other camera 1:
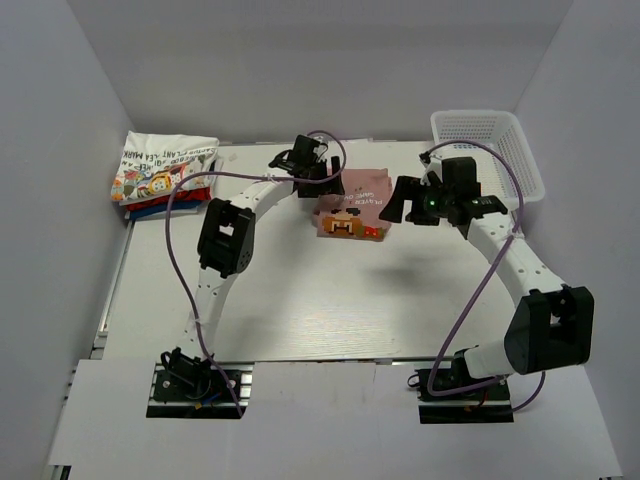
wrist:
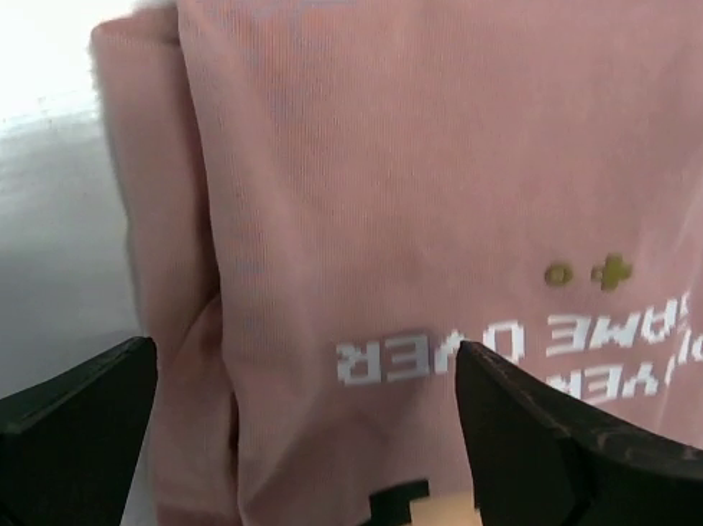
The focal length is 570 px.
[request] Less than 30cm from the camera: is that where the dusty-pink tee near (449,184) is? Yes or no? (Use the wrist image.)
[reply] yes
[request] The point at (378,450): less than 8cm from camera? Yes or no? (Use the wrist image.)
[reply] no
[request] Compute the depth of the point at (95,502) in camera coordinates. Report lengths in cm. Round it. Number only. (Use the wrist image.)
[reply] 11
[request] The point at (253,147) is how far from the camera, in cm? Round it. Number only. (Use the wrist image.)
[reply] 13
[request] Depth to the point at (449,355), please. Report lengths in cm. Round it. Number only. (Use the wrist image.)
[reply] 16
